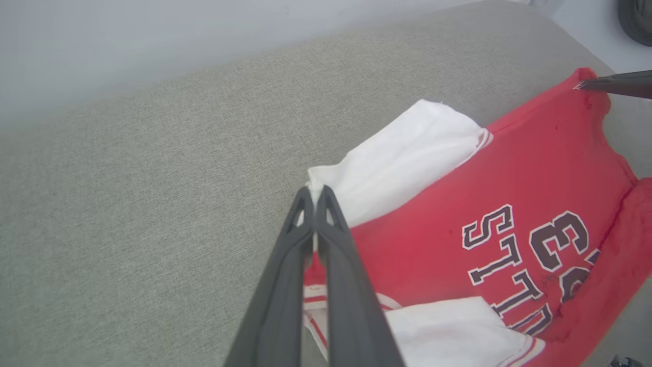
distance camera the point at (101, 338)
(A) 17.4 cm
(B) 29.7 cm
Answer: (A) 17.4 cm
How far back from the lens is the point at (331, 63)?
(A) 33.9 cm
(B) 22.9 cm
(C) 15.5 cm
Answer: (A) 33.9 cm
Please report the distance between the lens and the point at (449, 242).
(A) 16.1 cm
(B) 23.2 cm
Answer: (B) 23.2 cm
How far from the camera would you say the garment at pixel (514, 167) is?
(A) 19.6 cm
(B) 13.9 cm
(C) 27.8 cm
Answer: (C) 27.8 cm
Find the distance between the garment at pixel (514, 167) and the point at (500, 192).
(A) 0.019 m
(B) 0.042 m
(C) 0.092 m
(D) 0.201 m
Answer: (B) 0.042 m
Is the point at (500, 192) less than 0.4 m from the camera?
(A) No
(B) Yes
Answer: (B) Yes
